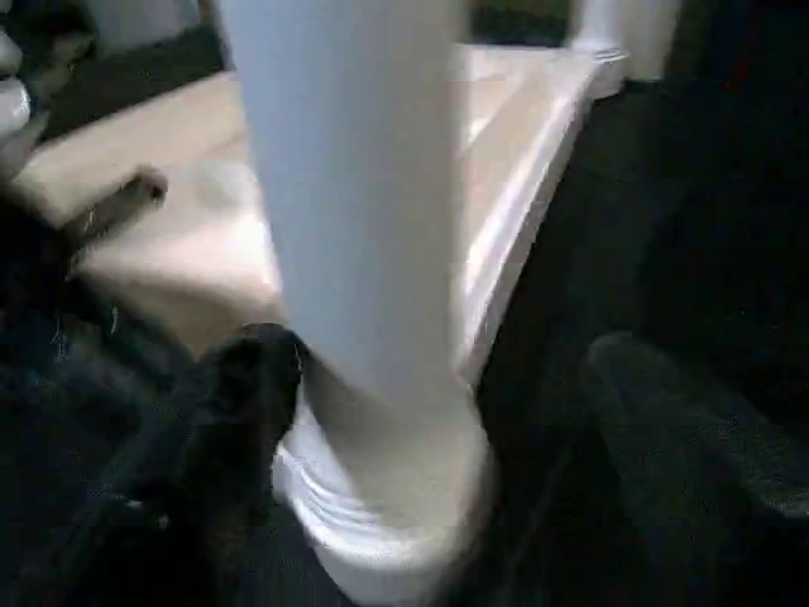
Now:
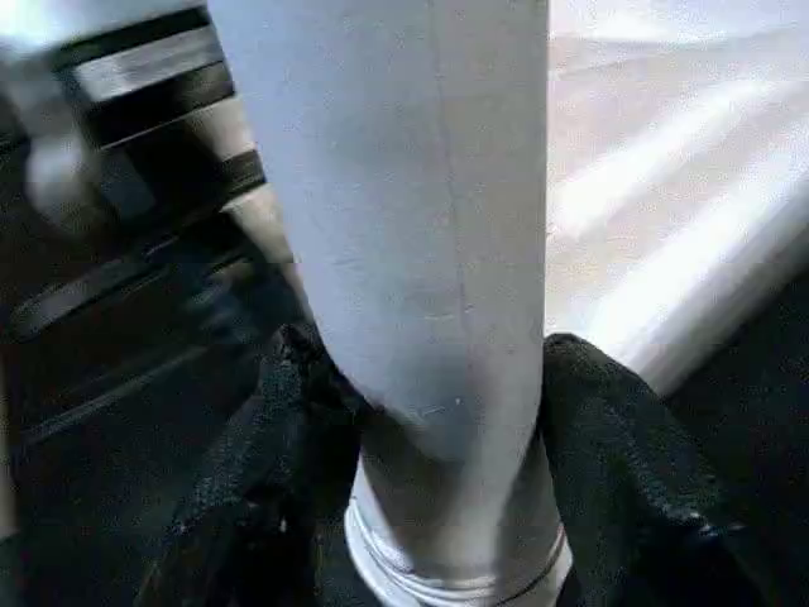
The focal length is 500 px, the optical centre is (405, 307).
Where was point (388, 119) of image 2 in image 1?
moved
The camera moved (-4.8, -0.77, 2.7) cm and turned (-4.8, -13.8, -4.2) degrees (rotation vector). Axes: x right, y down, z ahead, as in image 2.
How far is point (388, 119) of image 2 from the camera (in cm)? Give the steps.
Match in image 1: it moved, so can't triangulate
Depth ~ 5.6 cm
